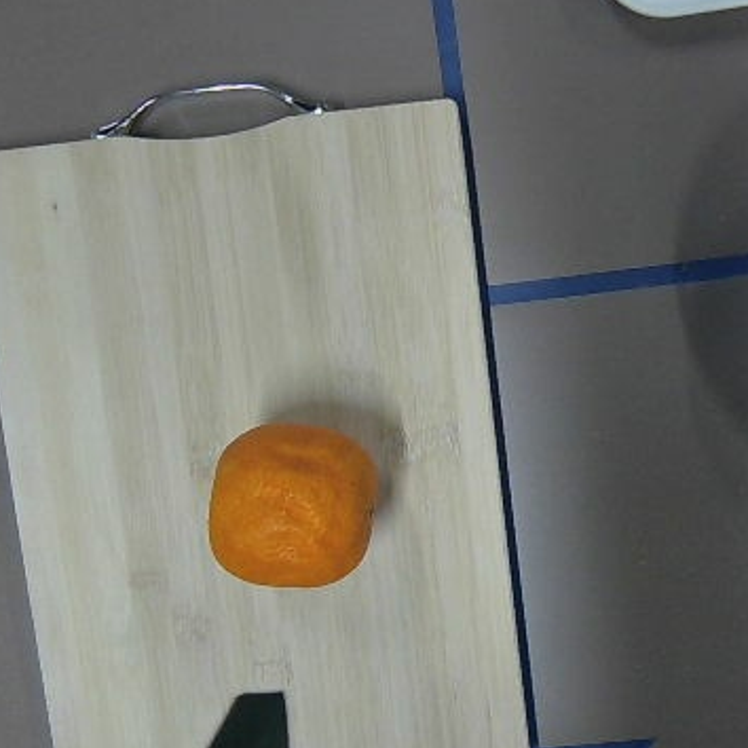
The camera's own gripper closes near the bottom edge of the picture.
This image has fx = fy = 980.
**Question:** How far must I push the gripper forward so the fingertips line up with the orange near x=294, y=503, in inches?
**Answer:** 9.9

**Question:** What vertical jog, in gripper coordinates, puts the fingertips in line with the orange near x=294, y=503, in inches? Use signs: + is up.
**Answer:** -1.2

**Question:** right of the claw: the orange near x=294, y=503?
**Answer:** no

